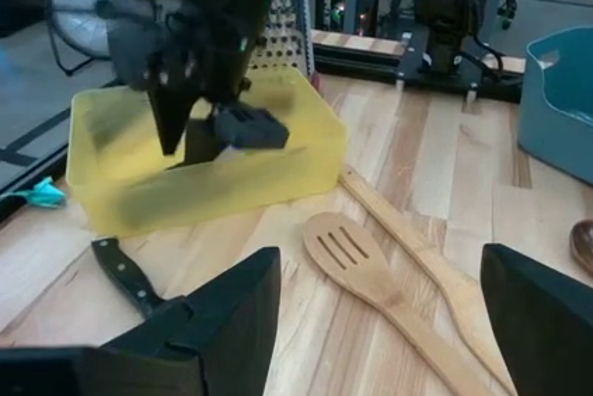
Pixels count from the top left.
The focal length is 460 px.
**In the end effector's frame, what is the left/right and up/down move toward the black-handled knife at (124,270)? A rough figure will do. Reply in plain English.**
The alignment correction needed for the black-handled knife at (124,270) in the tool frame is 8 inches to the left and 5 inches down.

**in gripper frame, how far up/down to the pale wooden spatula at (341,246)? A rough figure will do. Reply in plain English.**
In the end effector's frame, the vertical correction needed to align with the pale wooden spatula at (341,246) is 5 inches down.

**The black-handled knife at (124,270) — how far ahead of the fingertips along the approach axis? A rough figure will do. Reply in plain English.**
The along-axis distance from the fingertips to the black-handled knife at (124,270) works out to 9 inches.

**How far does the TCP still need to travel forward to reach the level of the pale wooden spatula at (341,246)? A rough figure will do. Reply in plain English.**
In the gripper's forward direction, the gap from the tips to the pale wooden spatula at (341,246) measures 11 inches.

